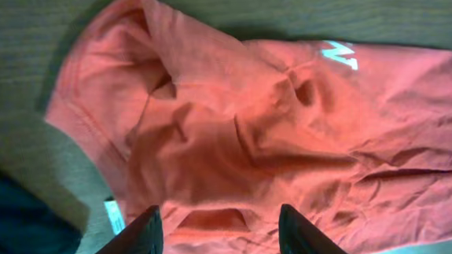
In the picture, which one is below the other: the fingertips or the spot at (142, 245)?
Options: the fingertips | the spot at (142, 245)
the spot at (142, 245)
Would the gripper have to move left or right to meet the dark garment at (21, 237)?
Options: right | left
left
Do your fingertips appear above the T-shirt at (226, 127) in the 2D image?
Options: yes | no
no
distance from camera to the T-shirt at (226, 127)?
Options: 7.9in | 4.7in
7.9in
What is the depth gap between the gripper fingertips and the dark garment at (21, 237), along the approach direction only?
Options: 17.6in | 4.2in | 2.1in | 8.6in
2.1in
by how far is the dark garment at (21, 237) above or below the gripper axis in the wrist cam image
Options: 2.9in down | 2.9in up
2.9in down
